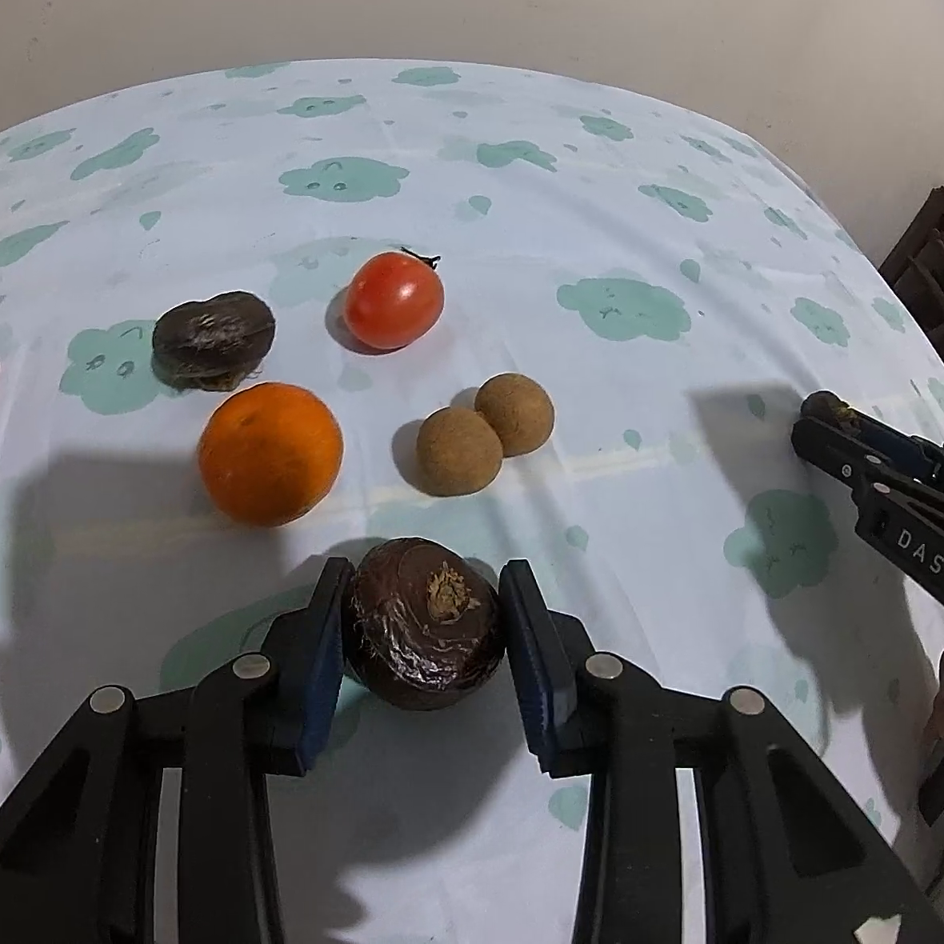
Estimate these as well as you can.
Is the breadth of the tomato located at (x=394, y=302) smaller than 1 centimetre? Return JSON.
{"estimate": false}
Let me know the depth of the tomato located at (x=394, y=302). Measure in cm. Roughly is fine. Return JSON.
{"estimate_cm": 15}
